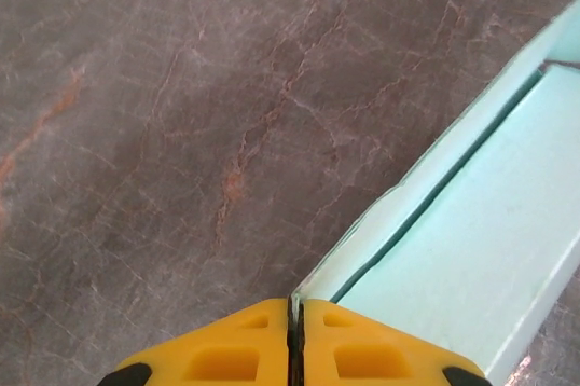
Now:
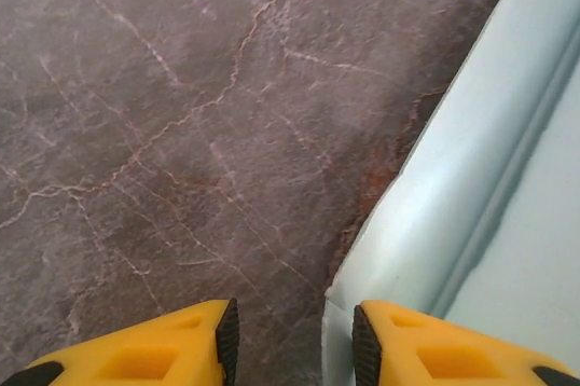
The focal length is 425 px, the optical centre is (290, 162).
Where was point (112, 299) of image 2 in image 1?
[109, 272]
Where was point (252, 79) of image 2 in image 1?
[151, 154]
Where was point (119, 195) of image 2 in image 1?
[101, 225]
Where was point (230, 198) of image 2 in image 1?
[154, 212]
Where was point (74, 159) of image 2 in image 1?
[77, 215]
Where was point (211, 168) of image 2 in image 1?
[141, 201]
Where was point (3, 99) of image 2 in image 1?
[41, 199]
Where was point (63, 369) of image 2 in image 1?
on the gripper
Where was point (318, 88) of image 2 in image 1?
[186, 147]
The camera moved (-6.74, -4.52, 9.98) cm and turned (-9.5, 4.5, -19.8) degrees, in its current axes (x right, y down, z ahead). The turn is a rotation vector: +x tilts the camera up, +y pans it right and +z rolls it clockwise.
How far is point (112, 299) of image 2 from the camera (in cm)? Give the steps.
In image 1: (109, 272)
Lens distortion: small
Corrected for the turn = (109, 272) rotated by (9.5, -4.5, 19.8) degrees = (57, 129)
Shift in y = 129 − 299 = -170 px
Pixels from centre = 129 − 162 = -33 px
Depth = (focal length × move down − pixels from centre × move ahead) ÷ shift = (425 × (-4.52) − (-33) × 9.98) ÷ (-170) = (-1921 − (-329.34)) ÷ (-170) = -1591.66 ÷ (-170) = 9.4 cm
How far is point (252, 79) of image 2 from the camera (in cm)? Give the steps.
In image 1: (151, 154)
Lens distortion: small
Corrected for the turn = (151, 154) rotated by (9.5, -4.5, 19.8) degrees = (133, 27)
Shift in x = 133 − 252 = -119 px
Pixels from centre = 133 − 290 = -157 px
Depth = (focal length × move right − pixels from centre × move ahead) ÷ shift = (425 × (-6.74) − (-157) × 9.98) ÷ (-119) = (-2864.5 − (-1566.86)) ÷ (-119) = -1297.64 ÷ (-119) = 10.9 cm
